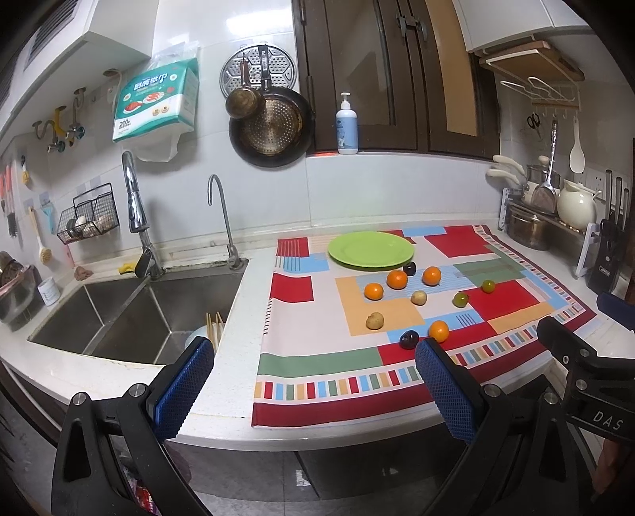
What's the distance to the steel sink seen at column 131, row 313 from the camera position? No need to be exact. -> Approximately 20 in
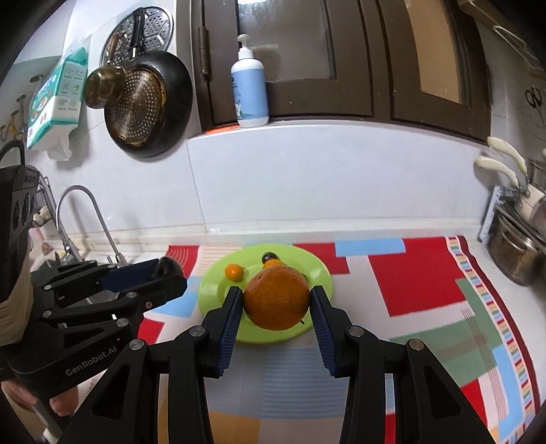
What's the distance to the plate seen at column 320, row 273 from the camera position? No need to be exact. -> Approximately 13 in
